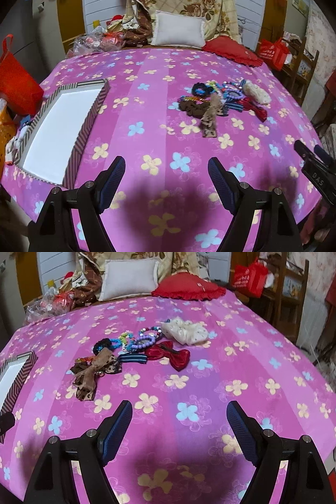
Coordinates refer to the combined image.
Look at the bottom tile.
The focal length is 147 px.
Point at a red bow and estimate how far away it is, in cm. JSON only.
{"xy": [173, 355], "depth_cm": 31.8}
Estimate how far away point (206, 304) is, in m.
0.61
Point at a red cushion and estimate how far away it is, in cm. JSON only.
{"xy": [188, 287], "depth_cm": 68.0}
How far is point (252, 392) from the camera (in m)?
0.26
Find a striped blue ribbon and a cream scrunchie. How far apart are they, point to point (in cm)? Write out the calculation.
Striped blue ribbon: pixel (133, 359), depth ~ 31.9 cm
Cream scrunchie: pixel (188, 332), depth ~ 36.4 cm
Offset across the image ~ 14.3 cm
Depth offset = 36.4 - 31.9 = 4.5 cm
Straight-line distance = sqrt(offset across the image**2 + depth offset**2) = sqrt(14.3**2 + 4.5**2) = 15.0 cm
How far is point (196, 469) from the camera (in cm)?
15.9
